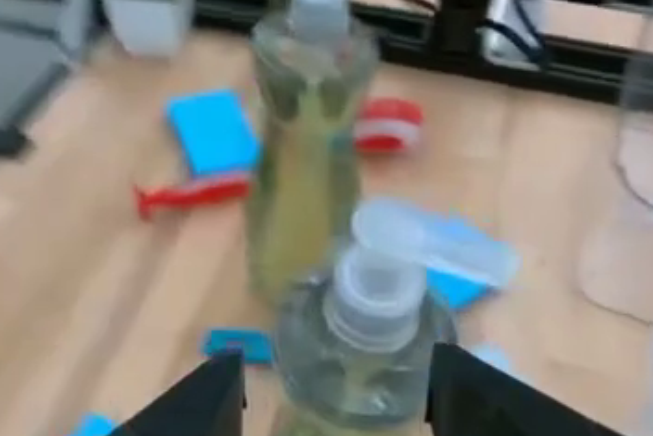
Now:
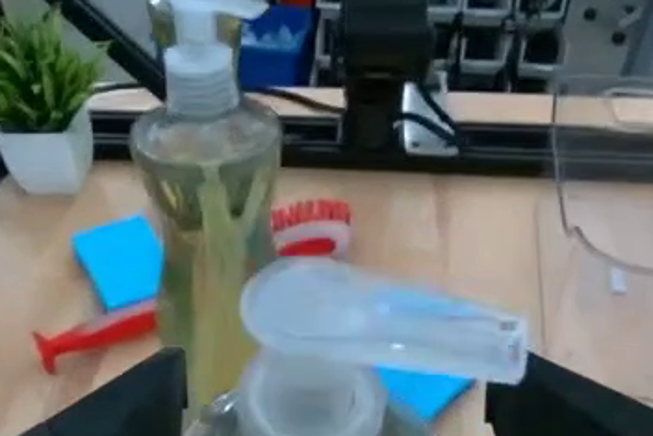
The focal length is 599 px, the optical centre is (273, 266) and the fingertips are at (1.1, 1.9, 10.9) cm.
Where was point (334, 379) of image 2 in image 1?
[398, 266]
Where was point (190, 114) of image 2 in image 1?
[306, 34]
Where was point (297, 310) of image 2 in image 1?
[386, 229]
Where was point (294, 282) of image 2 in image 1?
[387, 213]
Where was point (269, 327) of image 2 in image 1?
[366, 235]
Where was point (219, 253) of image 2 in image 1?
[308, 145]
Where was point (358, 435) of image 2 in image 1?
[406, 304]
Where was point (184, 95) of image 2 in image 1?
[305, 17]
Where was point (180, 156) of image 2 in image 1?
[290, 65]
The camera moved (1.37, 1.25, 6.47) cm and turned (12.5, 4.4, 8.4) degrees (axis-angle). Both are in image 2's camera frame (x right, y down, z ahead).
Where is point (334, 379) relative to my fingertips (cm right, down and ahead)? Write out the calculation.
Same point in image 1: (398, 266)
Lens distortion: small
Without the rotation = (398, 266) rotated by (-12.5, -4.4, -8.4) degrees = (361, 382)
Parallax in x = 361 - 334 = 27 px
Pixels from centre = 361 - 273 = 88 px
Depth = (focal length · move right - pixels from centre · move ahead) / parallax = (599 · 1.37 - 88 · 6.47) / 27 = (820.63 - 569.36) / 27 = 251.27 / 27 = 9.3 cm
Right of the camera = (x - centre x) · depth / focal length = (334 - 273) · 9.3 / 599 = 0.9 cm
Down from the camera = (y - centre y) · depth / focal length = (379 - 266) · 9.3 / 599 = 1.8 cm
Offset = (right, down, depth) - fingertips = (0.9, 1.8, 9.3) - (1.1, 1.9, 10.9) = (-0.2, -0.1, -1.6) cm
Between the fingers? yes
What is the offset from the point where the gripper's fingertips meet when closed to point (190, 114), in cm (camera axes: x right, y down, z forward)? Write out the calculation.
Same point in image 1: (306, 34)
Lens distortion: small
Without the rotation = (306, 34) rotated by (-12.5, -4.4, -8.4) degrees = (236, 175)
Parallax in y = 175 - 114 = 61 px
Pixels from centre = 175 - 266 = -91 px
Depth = (focal length · move down - pixels from centre · move ahead) / parallax = (599 · 1.25 - (-91) · 6.47) / 61 = (748.75 - (-588.77)) / 61 = 1337.52 / 61 = 21.9 cm
Right of the camera = (x - centre x) · depth / focal length = (190 - 273) · 21.9 / 599 = -3.0 cm
Down from the camera = (y - centre y) · depth / focal length = (114 - 266) · 21.9 / 599 = -5.6 cm
Offset = (right, down, depth) - fingertips = (-3.0, -5.6, 21.9) - (1.1, 1.9, 10.9) = (-4.1, -7.5, 11.0) cm
Between the fingers? no
